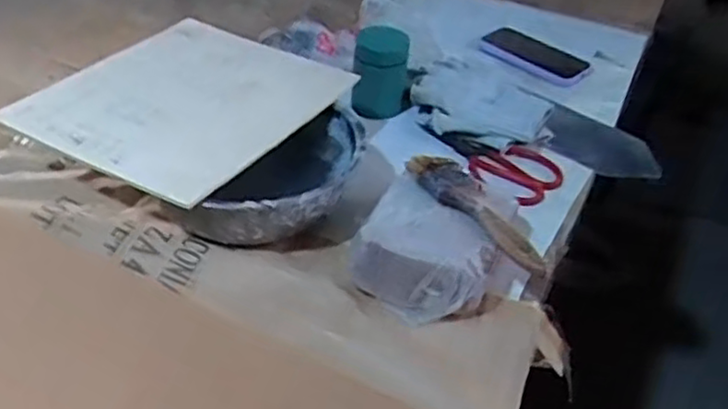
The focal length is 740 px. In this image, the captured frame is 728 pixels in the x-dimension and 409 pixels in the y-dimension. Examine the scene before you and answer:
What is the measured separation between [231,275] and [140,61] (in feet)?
0.961

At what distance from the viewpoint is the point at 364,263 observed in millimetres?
625

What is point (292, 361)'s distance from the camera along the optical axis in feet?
1.882

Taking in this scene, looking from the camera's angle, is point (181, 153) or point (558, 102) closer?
point (181, 153)

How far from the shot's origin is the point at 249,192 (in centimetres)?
62.4

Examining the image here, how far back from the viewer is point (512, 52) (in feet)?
3.377

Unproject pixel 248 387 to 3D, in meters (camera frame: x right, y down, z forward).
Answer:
(-0.087, 0.137, 0.552)

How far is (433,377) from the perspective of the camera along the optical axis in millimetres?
581

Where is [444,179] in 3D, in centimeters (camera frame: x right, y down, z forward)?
(7.2, -2.3, 65.9)

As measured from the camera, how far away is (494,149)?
0.822 m

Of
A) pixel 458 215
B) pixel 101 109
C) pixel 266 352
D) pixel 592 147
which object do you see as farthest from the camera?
pixel 592 147

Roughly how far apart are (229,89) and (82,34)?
0.406 meters

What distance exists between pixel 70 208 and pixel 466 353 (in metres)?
0.407

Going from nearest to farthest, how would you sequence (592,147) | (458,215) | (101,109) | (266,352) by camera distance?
1. (266,352)
2. (458,215)
3. (101,109)
4. (592,147)

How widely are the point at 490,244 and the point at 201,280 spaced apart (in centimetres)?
25.6

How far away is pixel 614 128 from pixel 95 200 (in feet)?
1.920

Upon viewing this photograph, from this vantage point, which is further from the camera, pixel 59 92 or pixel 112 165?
pixel 59 92

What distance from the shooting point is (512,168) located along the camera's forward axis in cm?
79.8

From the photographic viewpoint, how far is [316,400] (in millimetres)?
552

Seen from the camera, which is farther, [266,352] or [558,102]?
[558,102]

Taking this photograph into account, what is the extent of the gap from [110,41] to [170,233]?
477mm

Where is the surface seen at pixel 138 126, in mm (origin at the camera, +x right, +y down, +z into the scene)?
(-215, -74, 705)

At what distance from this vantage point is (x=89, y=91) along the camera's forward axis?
73.6 centimetres
